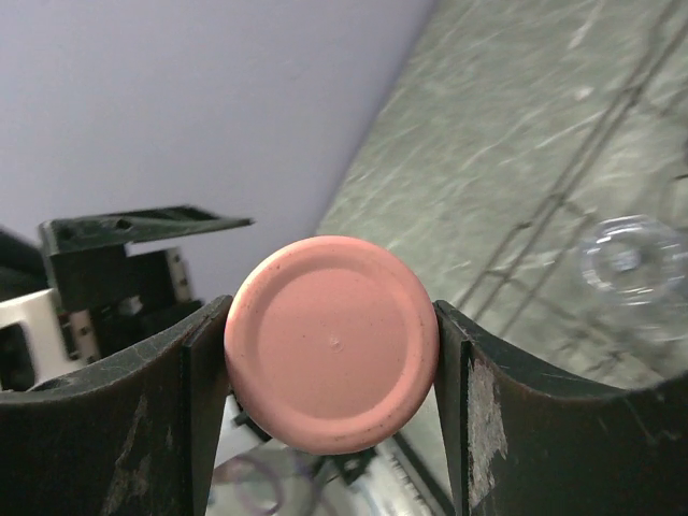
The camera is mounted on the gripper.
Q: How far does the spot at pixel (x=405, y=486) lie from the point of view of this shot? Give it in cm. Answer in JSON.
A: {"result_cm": 48.3}
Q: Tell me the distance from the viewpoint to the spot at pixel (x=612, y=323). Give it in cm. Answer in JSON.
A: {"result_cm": 37.1}
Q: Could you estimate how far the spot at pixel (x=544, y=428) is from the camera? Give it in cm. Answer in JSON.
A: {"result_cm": 6.3}
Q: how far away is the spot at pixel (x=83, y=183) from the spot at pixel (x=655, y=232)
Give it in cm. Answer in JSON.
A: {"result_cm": 65.8}
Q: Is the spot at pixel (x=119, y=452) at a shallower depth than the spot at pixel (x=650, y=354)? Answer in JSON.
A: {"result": true}
